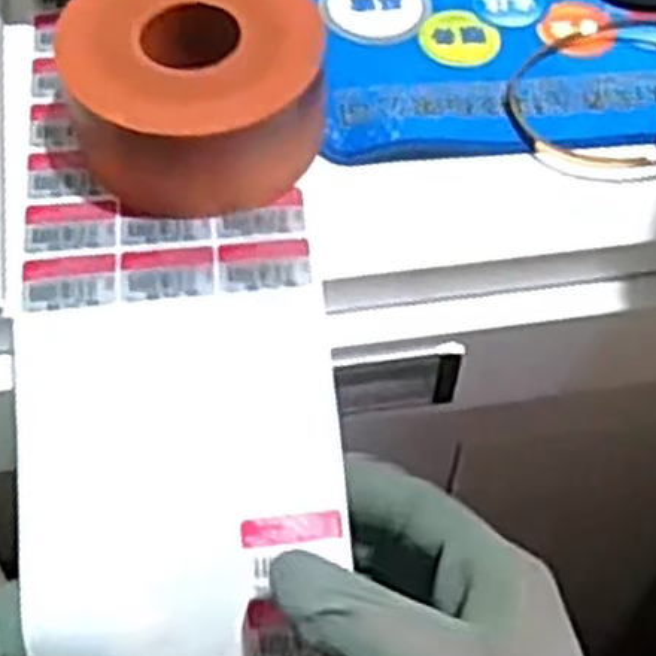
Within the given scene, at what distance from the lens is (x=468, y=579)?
0.37 metres

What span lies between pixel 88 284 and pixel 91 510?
0.09 m

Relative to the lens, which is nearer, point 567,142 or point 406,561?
point 406,561

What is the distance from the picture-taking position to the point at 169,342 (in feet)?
1.34

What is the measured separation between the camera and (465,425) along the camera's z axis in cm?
56.8

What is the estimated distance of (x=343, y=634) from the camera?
335mm

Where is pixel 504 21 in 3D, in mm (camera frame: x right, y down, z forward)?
(79, -137, 503)

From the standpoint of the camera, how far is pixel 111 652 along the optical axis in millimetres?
380

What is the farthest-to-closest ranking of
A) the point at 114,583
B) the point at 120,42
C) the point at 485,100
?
the point at 485,100 → the point at 120,42 → the point at 114,583

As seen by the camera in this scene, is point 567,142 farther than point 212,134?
Yes

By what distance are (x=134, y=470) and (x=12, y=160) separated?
142mm

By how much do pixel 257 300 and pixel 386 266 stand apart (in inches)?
2.04

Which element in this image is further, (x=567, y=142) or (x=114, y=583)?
(x=567, y=142)

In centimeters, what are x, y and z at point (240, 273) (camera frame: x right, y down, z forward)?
(-3.2, -2.0, 41.7)

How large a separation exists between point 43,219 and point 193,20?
95mm

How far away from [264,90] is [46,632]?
0.21m

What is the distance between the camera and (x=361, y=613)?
335 millimetres

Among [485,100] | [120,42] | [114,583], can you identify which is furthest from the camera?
[485,100]

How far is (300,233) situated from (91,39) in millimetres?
105

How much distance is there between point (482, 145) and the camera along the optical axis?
45.6 cm

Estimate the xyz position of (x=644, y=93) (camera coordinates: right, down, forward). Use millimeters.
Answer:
(136, -101, 479)

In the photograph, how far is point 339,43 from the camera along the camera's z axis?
0.49m

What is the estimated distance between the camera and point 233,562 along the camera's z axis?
15.10 inches
